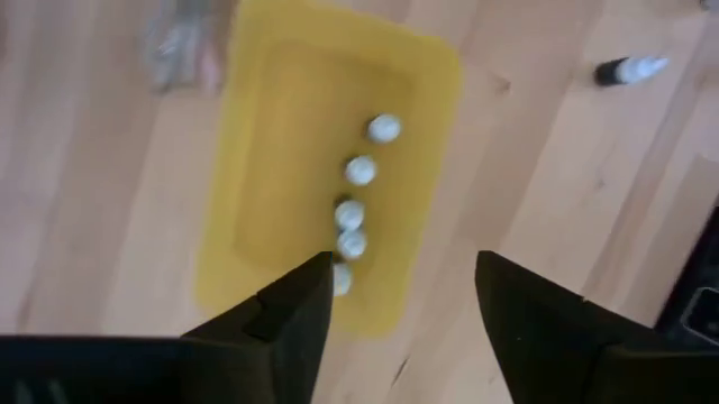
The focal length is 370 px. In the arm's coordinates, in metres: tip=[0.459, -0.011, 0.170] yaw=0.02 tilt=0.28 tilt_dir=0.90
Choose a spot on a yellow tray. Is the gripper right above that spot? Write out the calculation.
Yellow tray: pixel (330, 66)
Spot straight below the gripper: (337, 202)
Gap right in the image ≈ -0.004 m
Gap up in the image ≈ 0.097 m
Image right, in the arm's axes = (cos(yaw), sin(yaw)) = (cos(0.02), sin(0.02)) = (1.000, 0.020)
Image up, in the arm's axes = (-sin(yaw), cos(yaw)) = (-0.020, 1.000)
Move = gap right × image right + gap up × image up = -0.004 × (1.000, 0.020) + 0.097 × (-0.020, 1.000) = (-0.006, 0.097) m
Target = tip + move = (0.459, -0.011) + (-0.006, 0.097) = (0.453, 0.086) m
Distance to move = √((-0.006)² + 0.097²) = 0.097 m
Lined up (within 0.02 m)? 0.097 ≥ 0.02, so no
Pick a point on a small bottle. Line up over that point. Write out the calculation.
Small bottle: pixel (625, 71)
Spot straight below the gripper: (337, 202)
Gap right in the image ≈ 0.223 m
Gap up in the image ≈ 0.100 m
Image right, in the arm's axes = (cos(yaw), sin(yaw)) = (cos(0.02), sin(0.02)) = (1.000, 0.020)
Image up, in the arm's axes = (-sin(yaw), cos(yaw)) = (-0.020, 1.000)
Move = gap right × image right + gap up × image up = 0.223 × (1.000, 0.020) + 0.100 × (-0.020, 1.000) = (0.221, 0.104) m
Target = tip + move = (0.459, -0.011) + (0.221, 0.104) = (0.680, 0.093) m
Distance to move = √(0.221² + 0.104²) = 0.244 m
Lined up before the move (within 0.02 m)? 0.244 ≥ 0.02, so no
